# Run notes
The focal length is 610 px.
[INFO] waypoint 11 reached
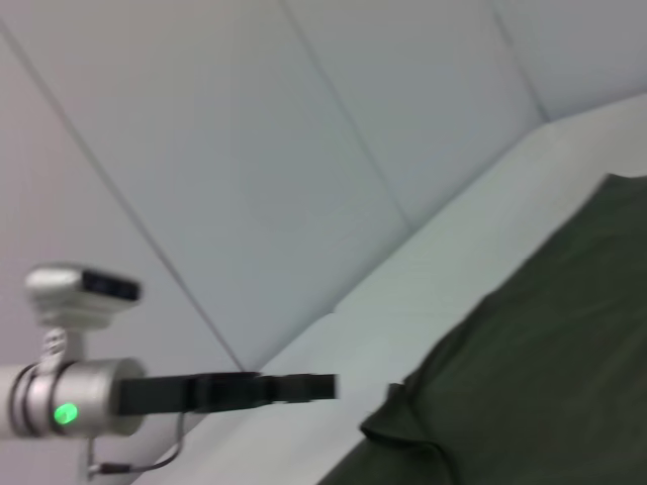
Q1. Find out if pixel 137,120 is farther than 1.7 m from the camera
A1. no

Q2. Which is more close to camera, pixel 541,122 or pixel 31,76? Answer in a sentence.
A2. The closer one is pixel 31,76.

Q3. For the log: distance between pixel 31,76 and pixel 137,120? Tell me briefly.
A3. 0.140 m

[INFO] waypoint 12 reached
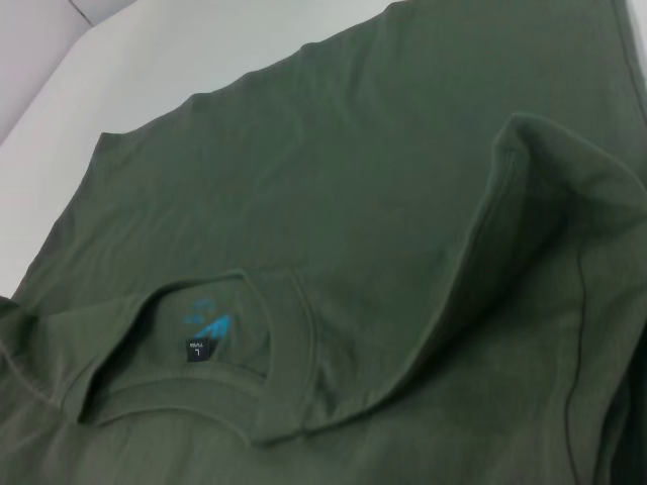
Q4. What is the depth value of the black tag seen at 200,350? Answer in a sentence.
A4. I'd estimate 0.371 m.

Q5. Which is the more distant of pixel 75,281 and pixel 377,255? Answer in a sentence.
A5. Pixel 75,281 is the farther one.

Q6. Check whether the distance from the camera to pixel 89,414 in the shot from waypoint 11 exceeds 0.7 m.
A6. no

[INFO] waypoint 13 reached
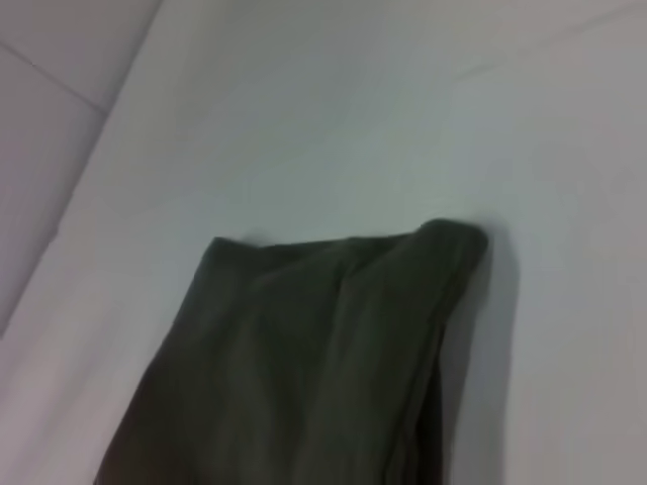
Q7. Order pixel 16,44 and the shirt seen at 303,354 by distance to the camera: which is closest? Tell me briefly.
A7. The shirt seen at 303,354.

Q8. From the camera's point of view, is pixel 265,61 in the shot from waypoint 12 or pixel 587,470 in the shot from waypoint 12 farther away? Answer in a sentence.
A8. Pixel 265,61 in the shot from waypoint 12 is more distant.

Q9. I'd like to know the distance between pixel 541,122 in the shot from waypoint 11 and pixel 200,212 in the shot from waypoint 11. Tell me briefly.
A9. Around 0.717 m, point to point.

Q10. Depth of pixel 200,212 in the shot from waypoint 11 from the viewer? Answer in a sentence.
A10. It's about 0.910 m away.

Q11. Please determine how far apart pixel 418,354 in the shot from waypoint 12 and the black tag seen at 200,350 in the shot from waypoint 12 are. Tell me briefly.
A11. Around 0.152 m.

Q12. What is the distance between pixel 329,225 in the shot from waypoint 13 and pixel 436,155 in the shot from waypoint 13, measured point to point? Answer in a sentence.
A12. It's about 0.093 m.

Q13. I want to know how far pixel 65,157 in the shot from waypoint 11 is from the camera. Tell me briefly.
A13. Close to 0.821 m.

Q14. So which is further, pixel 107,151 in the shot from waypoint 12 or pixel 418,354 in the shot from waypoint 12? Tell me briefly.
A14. Pixel 107,151 in the shot from waypoint 12, I'd say.

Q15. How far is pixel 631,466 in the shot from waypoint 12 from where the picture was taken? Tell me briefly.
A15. About 0.206 m from the camera.

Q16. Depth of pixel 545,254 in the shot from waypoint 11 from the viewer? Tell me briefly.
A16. Close to 0.701 m.

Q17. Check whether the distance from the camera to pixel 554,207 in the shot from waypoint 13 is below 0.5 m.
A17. yes

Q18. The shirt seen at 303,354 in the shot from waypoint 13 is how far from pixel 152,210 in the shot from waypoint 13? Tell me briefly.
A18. Looks like 0.400 m.

